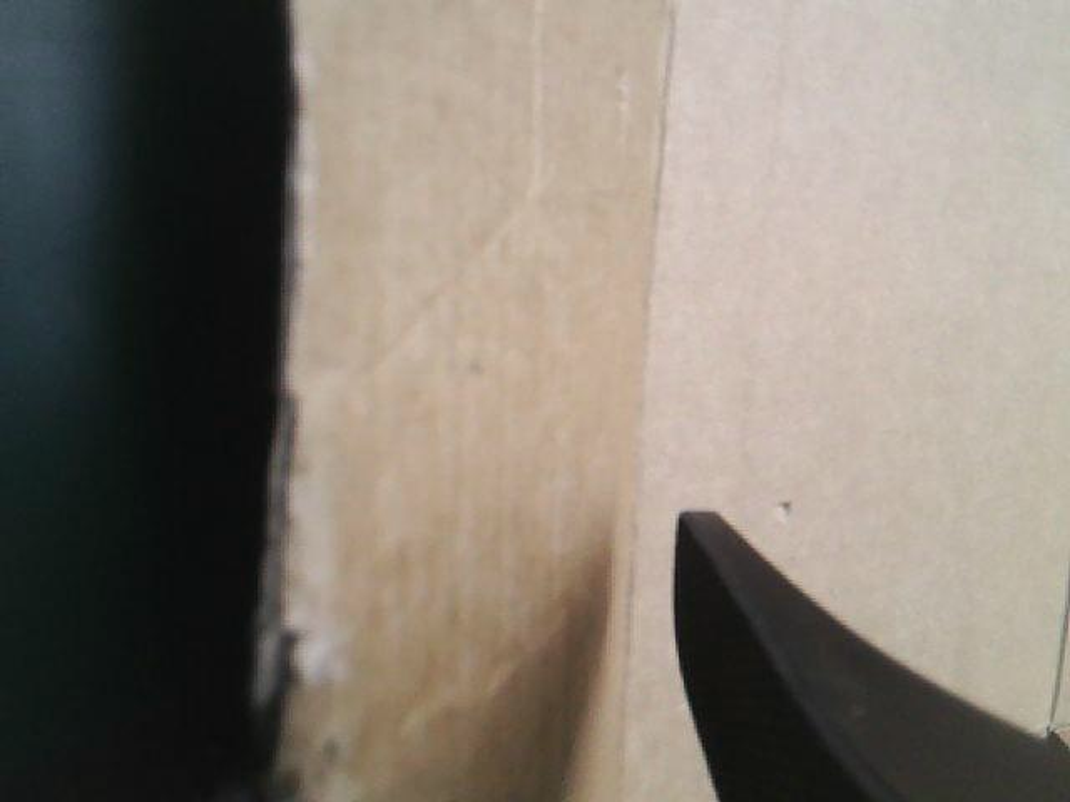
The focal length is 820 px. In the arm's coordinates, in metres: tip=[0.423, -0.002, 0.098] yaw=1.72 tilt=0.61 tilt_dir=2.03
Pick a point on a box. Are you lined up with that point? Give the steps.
Box: at (836, 251)
Spot straight below the gripper: (474, 536)
Error right in the picture ≈ 0.094 m
Error up in the picture ≈ 0.040 m
Picture right, in the arm's axes = (cos(yaw), sin(yaw)) = (cos(1.72), sin(1.72)) = (-0.149, 0.989)
Picture up, in the arm's axes = (-sin(yaw), cos(yaw)) = (-0.989, -0.149)
Move = error right × picture right + error up × picture up = 0.094 × (-0.149, 0.989) + 0.040 × (-0.989, -0.149) = (-0.054, 0.087) m
Target = tip + move = (0.423, -0.002) + (-0.054, 0.087) = (0.369, 0.085) m
Distance to move = √((-0.054)² + 0.087²) = 0.102 m
Lined up (within 0.02 m)? 0.102 ≥ 0.02, so no
